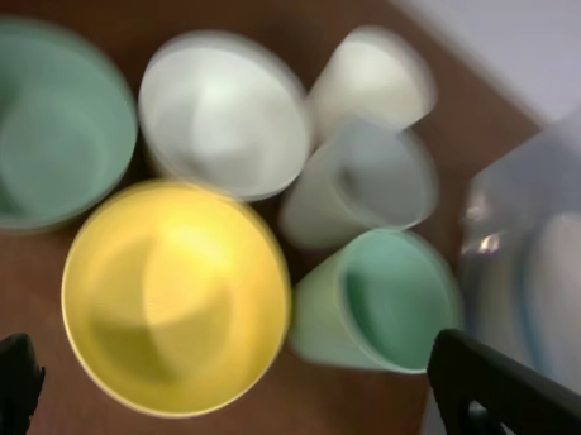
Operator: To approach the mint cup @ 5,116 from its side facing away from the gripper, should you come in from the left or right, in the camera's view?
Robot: Left
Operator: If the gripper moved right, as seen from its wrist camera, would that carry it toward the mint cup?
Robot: No
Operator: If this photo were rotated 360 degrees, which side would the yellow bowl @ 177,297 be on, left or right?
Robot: Left
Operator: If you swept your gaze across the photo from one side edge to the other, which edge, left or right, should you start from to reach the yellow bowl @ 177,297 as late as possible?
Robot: Right
